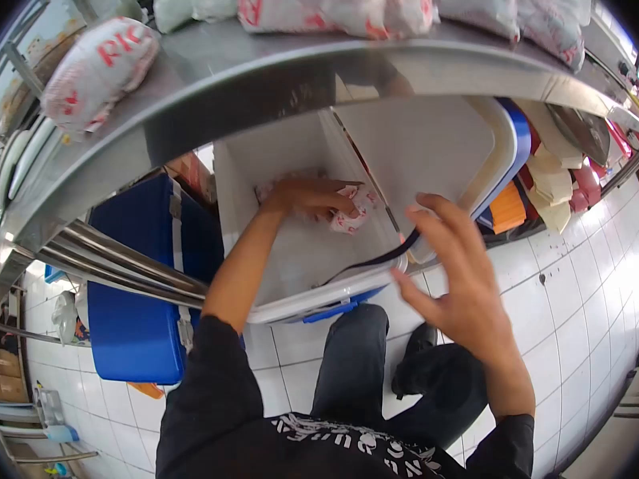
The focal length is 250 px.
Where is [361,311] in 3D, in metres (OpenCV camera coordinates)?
(0.101, 0.172, 0.567)

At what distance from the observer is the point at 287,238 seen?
0.724 meters

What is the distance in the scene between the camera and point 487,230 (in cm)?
71.1

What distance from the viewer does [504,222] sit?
66.7 centimetres

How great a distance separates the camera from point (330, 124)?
0.563 meters

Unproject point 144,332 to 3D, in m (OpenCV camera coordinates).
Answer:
(-0.361, 0.191, 0.382)

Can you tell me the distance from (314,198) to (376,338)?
1.225ft

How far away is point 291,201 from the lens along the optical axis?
14.36 inches

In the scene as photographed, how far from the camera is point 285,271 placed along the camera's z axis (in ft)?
2.264

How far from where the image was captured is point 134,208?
0.417m

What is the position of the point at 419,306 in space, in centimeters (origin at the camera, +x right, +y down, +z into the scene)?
(8.9, 5.9, 19.9)

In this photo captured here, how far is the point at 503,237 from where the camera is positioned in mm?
757

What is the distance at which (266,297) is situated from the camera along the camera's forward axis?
0.656 metres
